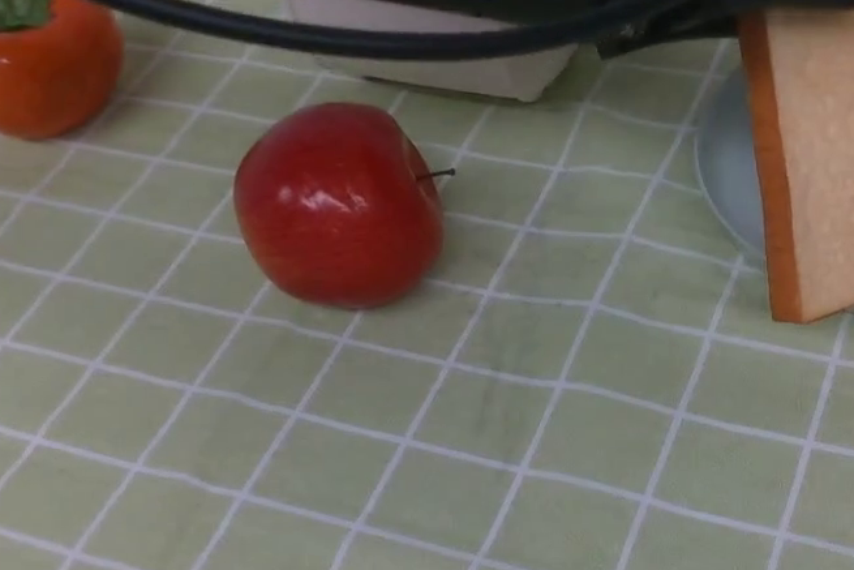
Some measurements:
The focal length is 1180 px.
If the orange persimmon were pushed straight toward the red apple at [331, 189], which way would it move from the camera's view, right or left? right
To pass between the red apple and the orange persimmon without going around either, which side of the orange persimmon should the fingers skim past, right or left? right
